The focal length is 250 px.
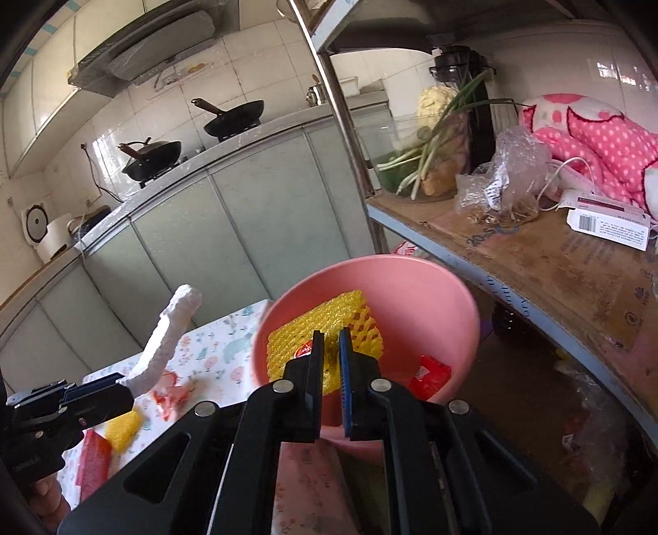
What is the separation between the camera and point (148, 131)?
1.056 meters

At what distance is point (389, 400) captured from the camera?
72mm

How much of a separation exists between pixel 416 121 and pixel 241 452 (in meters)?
0.421

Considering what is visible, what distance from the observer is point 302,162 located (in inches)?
35.76

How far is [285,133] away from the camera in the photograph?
84.0 centimetres

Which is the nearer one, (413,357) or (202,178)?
(413,357)

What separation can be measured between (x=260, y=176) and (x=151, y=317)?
2.754 feet

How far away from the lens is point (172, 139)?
3.731 ft

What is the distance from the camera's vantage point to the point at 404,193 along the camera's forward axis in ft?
1.388

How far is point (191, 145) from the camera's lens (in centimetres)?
119.4

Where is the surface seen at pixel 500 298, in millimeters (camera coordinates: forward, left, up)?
(245, -198, -31)

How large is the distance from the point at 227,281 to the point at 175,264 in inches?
9.65

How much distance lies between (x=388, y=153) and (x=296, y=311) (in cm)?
31.6

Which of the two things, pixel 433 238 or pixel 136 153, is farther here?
pixel 136 153

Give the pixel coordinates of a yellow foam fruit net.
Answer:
(321,324)

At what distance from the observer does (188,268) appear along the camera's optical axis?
0.953 metres

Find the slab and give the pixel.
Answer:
(168, 333)

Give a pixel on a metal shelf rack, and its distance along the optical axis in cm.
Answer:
[534,263], 19.8 cm

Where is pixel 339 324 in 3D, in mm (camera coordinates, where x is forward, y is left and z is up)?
(138, -5, -29)

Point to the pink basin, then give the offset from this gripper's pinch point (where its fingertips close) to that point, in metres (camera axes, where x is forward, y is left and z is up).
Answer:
[432, 288], offset (0.147, -0.117, 0.018)

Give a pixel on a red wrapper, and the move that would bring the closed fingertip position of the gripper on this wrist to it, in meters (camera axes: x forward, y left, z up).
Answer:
(430, 377), offset (0.166, -0.131, -0.102)

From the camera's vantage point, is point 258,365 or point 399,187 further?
point 399,187
